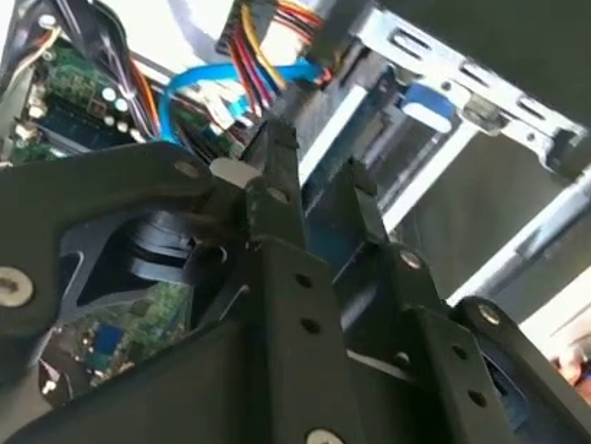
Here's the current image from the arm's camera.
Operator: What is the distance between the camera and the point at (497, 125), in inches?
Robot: 7.8 in.
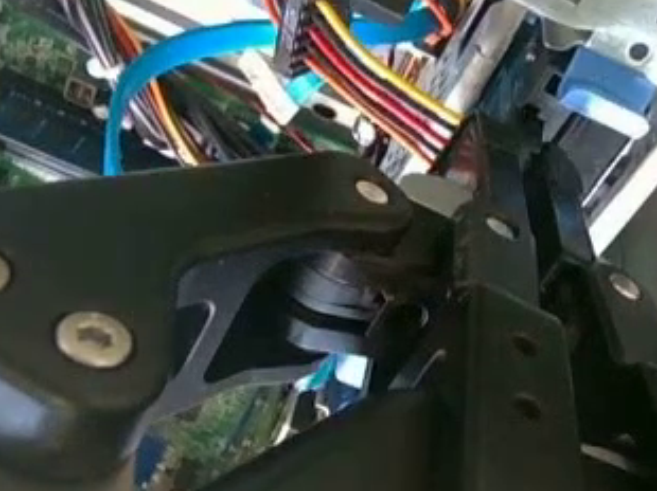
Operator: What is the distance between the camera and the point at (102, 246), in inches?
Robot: 3.5 in.
